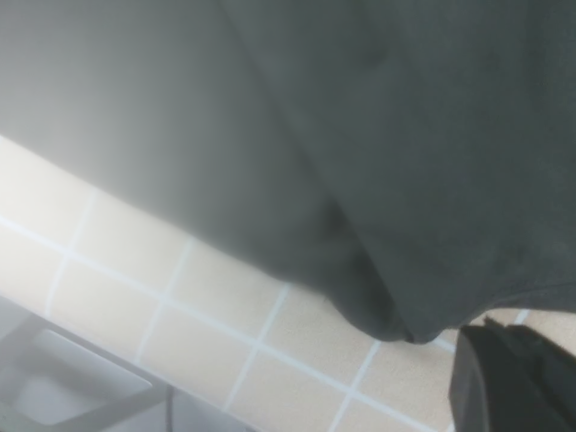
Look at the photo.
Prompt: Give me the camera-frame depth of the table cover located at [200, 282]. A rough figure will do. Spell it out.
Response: twenty-five centimetres

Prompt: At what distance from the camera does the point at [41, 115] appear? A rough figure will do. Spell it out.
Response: twenty-four centimetres

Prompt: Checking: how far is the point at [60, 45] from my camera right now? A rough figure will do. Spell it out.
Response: twenty-three centimetres

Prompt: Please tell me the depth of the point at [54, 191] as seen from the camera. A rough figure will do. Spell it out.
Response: twenty-five centimetres

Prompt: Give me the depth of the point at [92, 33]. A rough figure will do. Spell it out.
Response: twenty-three centimetres

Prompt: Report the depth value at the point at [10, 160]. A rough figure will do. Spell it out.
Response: twenty-five centimetres

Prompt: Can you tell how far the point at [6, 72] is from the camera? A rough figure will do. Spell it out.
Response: twenty-four centimetres

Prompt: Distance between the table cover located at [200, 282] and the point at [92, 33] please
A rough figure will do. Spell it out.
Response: twelve centimetres

